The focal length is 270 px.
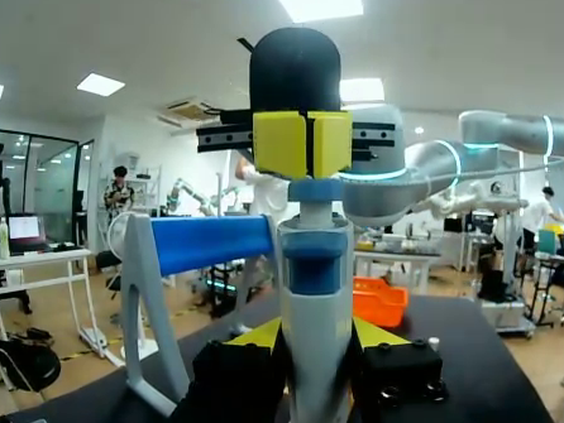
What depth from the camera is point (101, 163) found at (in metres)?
3.881

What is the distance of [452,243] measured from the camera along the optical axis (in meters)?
4.555

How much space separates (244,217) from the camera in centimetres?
45.0

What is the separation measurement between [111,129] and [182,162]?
1890 mm

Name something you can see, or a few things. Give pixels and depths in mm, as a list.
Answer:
- pipette (315,332): 89 mm

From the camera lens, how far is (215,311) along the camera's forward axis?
2.373 meters

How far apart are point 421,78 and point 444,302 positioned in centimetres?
285.5

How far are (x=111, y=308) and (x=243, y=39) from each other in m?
2.886

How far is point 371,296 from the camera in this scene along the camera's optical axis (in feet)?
1.940

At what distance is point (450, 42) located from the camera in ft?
5.695

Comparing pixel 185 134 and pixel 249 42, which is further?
pixel 185 134

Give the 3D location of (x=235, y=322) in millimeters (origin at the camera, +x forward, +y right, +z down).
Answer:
(555, -107, 244)

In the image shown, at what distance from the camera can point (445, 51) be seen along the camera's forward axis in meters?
1.902

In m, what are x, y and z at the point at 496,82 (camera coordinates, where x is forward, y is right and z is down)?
(2.111, 2.422, -1.559)

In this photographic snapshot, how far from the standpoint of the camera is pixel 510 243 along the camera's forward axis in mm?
1878

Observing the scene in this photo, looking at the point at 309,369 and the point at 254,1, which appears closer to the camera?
the point at 309,369

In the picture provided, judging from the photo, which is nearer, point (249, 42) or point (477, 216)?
point (249, 42)

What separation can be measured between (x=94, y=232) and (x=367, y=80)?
4.826 m
